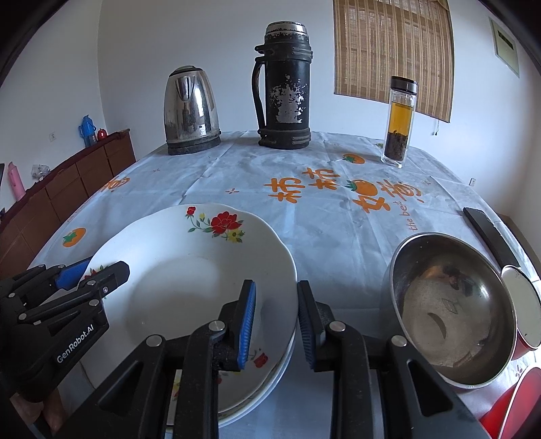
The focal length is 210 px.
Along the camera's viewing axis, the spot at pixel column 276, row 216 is 253 mm out.
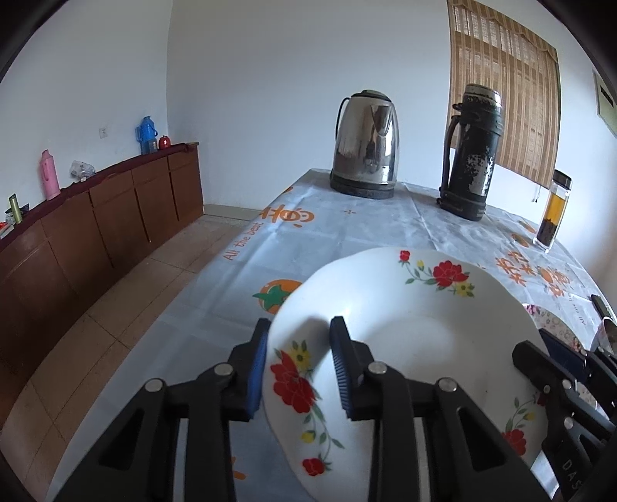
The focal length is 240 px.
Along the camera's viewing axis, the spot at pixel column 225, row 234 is 1983 mm out.
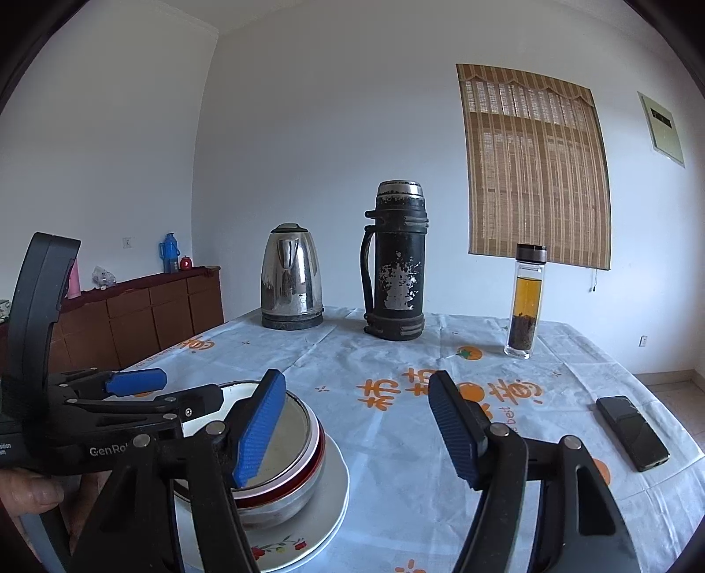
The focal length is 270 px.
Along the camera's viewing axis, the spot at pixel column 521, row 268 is 436 mm out.
